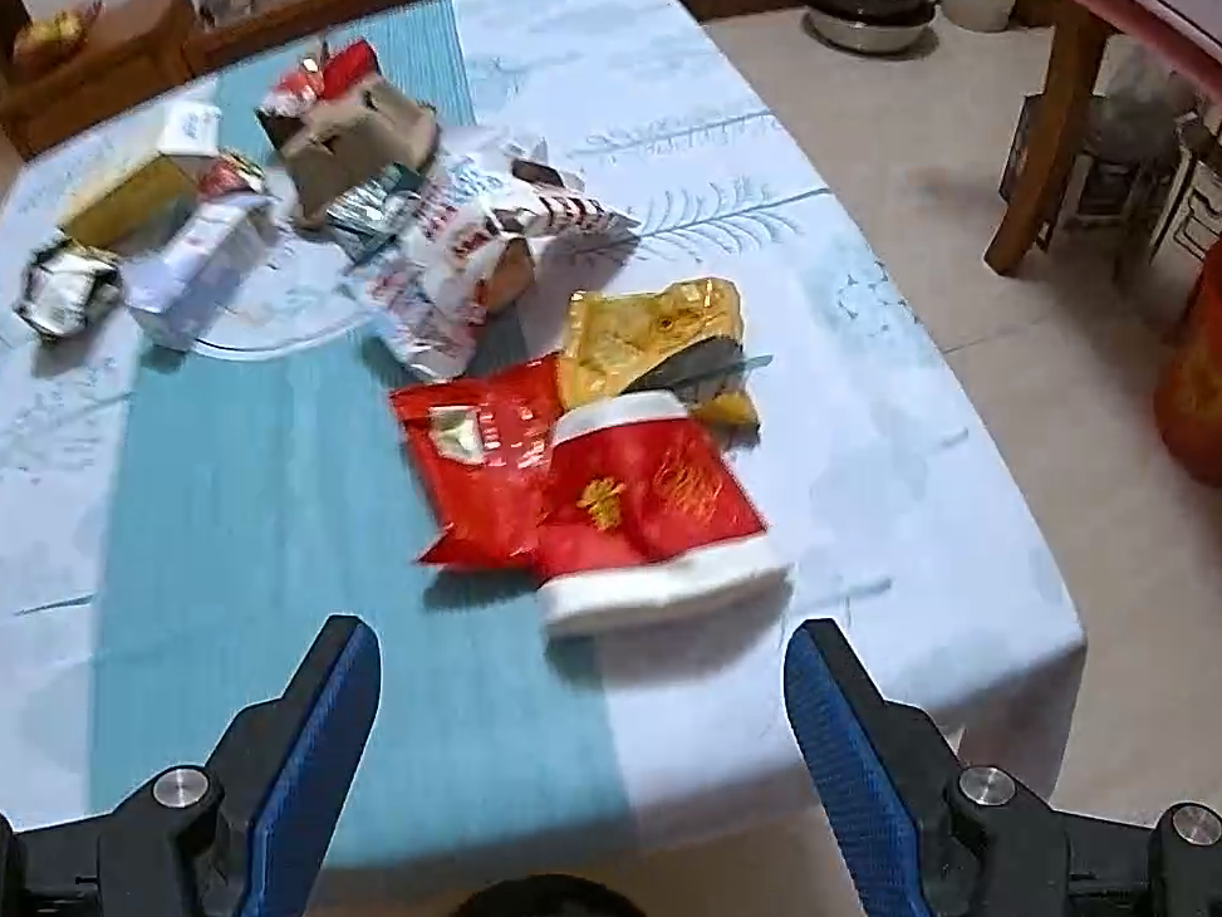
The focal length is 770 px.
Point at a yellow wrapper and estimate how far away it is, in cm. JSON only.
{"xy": [675, 339], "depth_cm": 32.9}
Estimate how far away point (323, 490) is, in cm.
32.9
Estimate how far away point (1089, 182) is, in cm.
122.8
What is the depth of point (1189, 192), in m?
1.023
